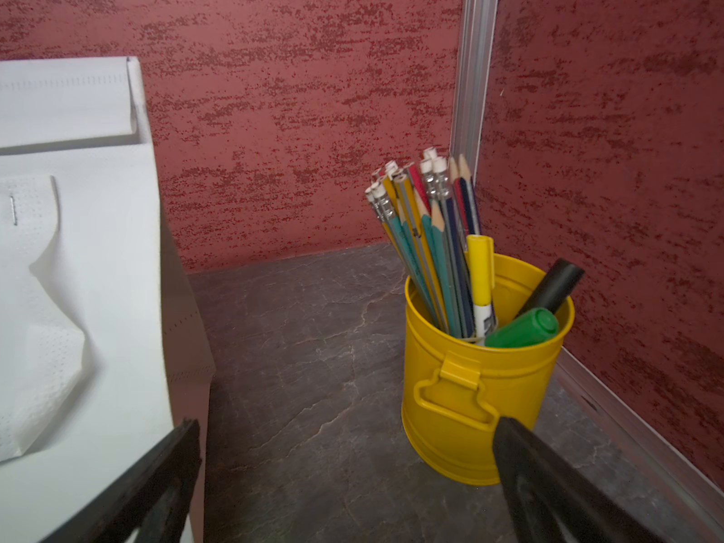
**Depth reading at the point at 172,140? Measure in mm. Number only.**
385

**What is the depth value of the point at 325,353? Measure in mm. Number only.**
311

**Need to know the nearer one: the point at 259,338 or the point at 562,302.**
point at 562,302

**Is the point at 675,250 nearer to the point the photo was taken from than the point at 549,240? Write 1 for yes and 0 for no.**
1

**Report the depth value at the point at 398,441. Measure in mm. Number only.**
236

